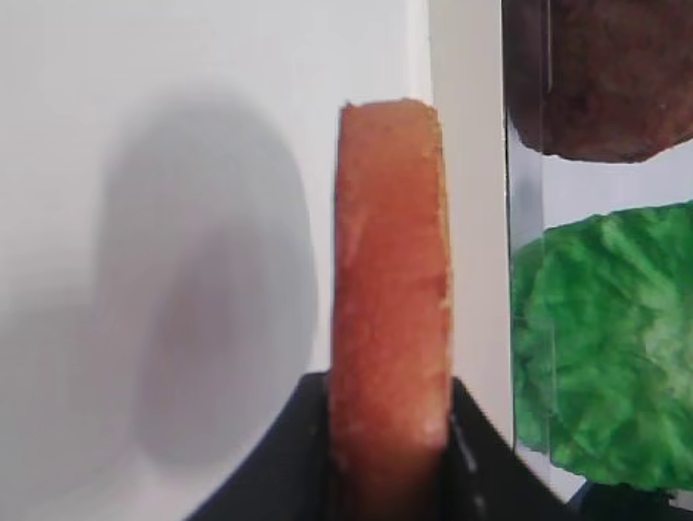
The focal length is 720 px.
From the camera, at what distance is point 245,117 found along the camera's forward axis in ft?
0.63

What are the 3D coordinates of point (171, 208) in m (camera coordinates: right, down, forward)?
(-0.042, -0.013, 0.176)

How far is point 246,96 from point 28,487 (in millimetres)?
104

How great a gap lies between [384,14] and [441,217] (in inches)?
6.07

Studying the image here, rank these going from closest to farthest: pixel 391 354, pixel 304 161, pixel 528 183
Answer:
pixel 391 354, pixel 304 161, pixel 528 183

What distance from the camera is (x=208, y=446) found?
19.0 cm

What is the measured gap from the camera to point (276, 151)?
0.20 metres

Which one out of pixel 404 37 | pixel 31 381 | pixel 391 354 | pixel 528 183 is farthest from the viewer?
pixel 528 183

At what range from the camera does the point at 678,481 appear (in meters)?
0.28

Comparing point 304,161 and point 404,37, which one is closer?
point 304,161

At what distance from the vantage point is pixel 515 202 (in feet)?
0.83

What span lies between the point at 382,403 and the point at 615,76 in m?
0.18

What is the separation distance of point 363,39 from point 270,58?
3.9 centimetres

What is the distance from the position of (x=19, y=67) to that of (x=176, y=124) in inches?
1.48

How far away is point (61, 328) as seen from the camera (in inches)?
6.22

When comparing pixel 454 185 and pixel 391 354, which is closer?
pixel 391 354

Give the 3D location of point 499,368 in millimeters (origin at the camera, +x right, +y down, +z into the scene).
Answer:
(55, 39, 260)

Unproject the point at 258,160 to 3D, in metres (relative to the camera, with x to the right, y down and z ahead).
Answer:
(-0.024, -0.027, 0.195)

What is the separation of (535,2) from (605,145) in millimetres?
56

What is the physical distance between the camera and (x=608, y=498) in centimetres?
43.6

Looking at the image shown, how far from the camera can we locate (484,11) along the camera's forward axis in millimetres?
236

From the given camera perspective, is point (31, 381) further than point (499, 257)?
No

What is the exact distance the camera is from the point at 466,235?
0.26m
